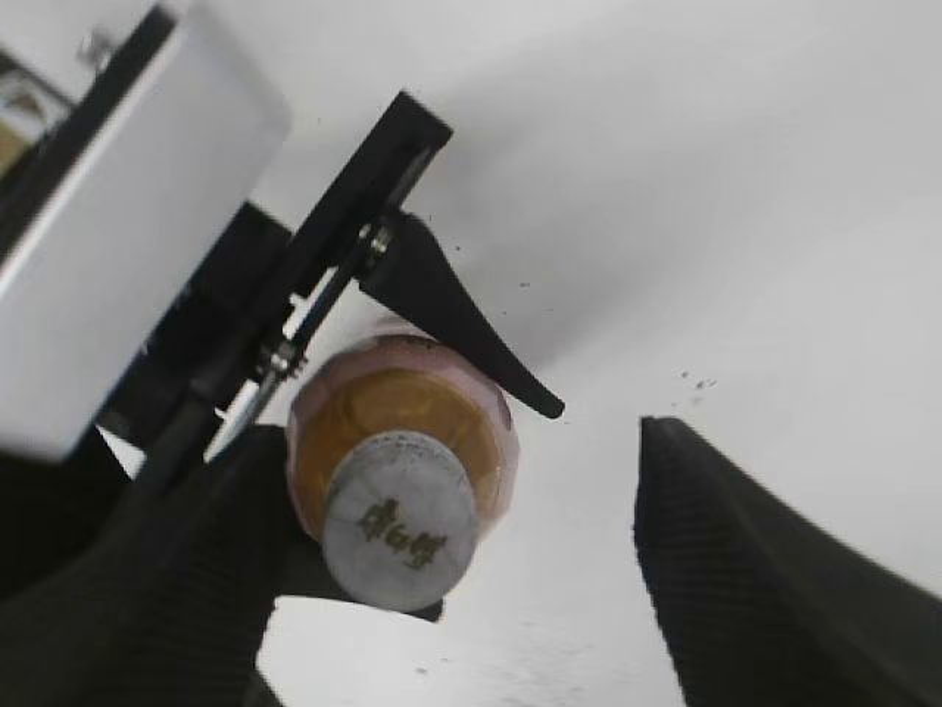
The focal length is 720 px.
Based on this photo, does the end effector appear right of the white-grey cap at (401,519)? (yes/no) yes
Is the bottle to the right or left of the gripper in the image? left
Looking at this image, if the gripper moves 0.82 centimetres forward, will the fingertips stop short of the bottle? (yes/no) yes
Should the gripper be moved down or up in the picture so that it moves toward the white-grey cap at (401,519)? down
